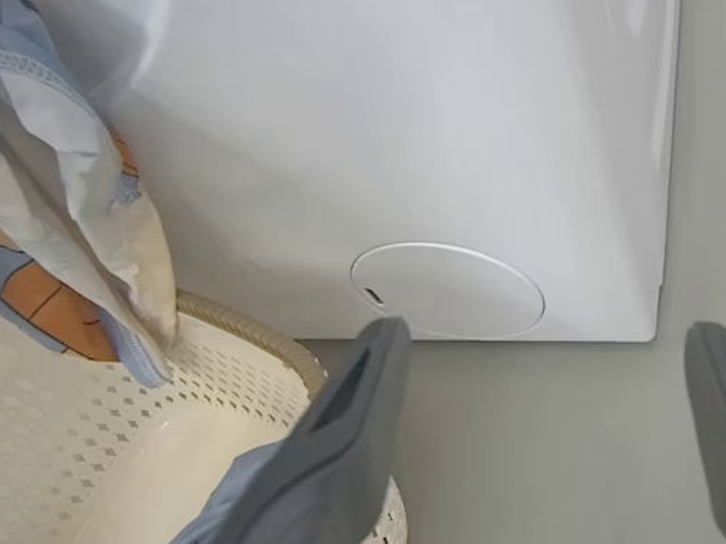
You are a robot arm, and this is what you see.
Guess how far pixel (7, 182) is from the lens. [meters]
0.323 m, roughly.
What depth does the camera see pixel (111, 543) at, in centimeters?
Roughly 52.0 cm.
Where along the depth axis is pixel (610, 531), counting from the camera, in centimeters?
Somewhere near 34.2 cm.
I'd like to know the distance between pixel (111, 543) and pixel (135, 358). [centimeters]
Around 15.3 cm, point to point.
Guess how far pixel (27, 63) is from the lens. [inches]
That's 11.3 in.
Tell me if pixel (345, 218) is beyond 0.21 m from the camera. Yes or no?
Yes
